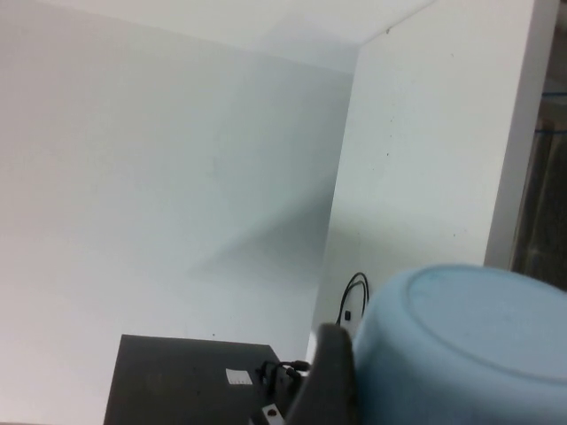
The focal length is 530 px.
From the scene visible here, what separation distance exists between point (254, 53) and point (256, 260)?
0.48 m

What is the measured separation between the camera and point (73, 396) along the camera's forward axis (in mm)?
1185

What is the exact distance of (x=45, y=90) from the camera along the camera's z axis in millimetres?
1083

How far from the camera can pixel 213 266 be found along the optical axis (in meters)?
1.24

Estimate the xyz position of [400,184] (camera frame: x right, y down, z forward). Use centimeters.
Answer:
(21.2, -5.9, 91.5)

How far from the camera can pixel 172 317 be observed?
1229 mm

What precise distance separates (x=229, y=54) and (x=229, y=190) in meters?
0.30

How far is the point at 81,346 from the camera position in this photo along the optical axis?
46.13 inches

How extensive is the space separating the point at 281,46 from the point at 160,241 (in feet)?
1.65

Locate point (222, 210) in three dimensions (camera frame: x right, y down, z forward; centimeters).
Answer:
(-12.5, -2.1, 123.1)

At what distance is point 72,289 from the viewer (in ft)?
3.76

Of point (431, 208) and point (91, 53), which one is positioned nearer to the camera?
point (431, 208)

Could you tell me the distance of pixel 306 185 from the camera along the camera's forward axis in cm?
129.1

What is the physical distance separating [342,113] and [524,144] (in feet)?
2.19

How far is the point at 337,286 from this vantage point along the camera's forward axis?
45.06 inches

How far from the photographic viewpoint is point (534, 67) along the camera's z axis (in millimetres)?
650

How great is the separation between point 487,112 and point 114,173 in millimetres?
761

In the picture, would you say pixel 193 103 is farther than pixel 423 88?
Yes

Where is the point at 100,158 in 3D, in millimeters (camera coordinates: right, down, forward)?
(-371, -127, 1131)

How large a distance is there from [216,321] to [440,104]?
72.7cm

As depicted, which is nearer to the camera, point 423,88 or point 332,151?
point 423,88
